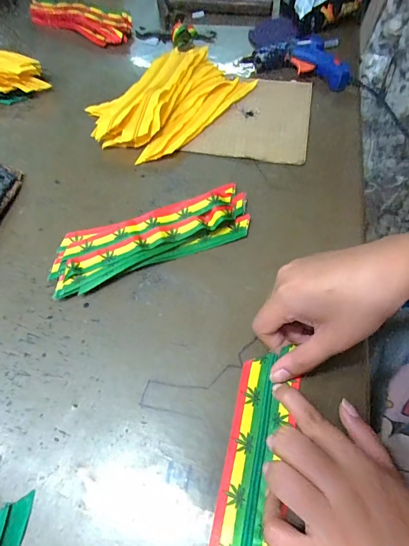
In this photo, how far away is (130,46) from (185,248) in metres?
0.42

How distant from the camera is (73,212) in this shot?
1.233 ft

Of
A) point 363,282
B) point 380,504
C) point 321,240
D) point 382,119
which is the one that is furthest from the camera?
point 382,119

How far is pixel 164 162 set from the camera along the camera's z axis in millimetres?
413

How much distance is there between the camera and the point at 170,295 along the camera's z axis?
1.052 feet

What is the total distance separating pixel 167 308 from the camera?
314mm

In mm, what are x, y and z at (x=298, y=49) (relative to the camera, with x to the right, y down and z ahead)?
(132, -315, 506)

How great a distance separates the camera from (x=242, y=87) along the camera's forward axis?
0.48m

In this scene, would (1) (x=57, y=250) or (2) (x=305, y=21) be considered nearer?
(1) (x=57, y=250)

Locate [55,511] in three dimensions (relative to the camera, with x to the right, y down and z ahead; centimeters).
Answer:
(-9.8, 15.7, 23.7)

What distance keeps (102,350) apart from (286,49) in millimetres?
475

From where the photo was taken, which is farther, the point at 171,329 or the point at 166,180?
the point at 166,180

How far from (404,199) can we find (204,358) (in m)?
0.50

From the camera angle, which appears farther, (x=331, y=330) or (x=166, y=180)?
(x=166, y=180)

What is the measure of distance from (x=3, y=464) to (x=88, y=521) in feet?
0.24

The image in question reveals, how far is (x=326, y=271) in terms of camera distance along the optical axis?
246 millimetres

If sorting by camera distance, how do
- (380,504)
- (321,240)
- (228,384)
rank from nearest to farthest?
1. (380,504)
2. (228,384)
3. (321,240)

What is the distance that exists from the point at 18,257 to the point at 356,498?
0.33 meters

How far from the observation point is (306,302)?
0.803 ft

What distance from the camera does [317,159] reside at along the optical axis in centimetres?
40.7

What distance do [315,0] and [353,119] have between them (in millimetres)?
221

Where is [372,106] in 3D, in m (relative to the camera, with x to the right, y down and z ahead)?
(0.241, -0.239, 0.515)

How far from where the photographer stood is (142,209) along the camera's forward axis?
1.240ft
